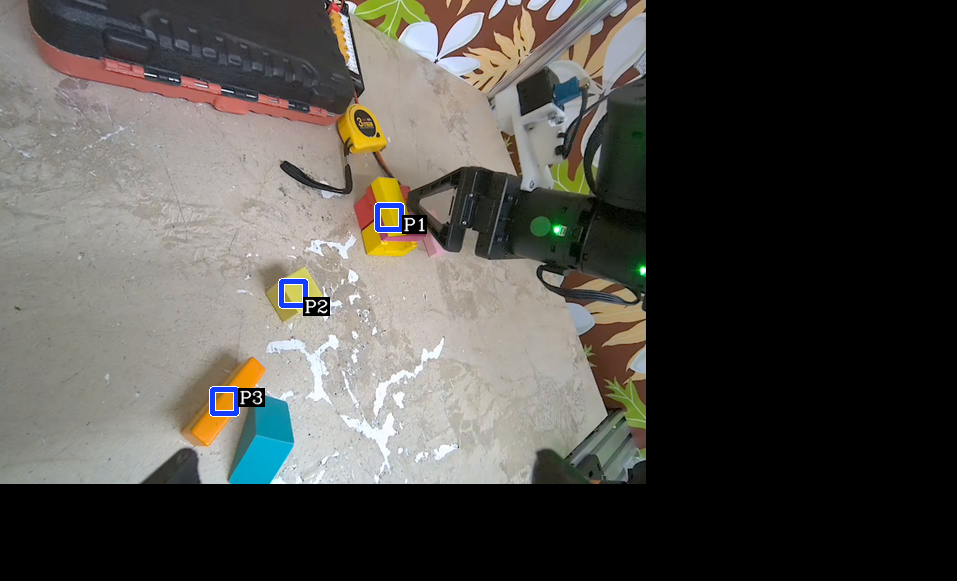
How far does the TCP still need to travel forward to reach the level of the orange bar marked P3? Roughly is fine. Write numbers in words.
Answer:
Ten centimetres
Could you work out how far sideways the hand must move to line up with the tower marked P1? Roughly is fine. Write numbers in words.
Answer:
Three centimetres right
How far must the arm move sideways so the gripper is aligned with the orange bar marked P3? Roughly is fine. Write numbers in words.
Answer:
Nine centimetres left
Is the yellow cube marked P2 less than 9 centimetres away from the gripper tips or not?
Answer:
No
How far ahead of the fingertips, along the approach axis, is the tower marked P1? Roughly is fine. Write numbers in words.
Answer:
Twenty-eight centimetres
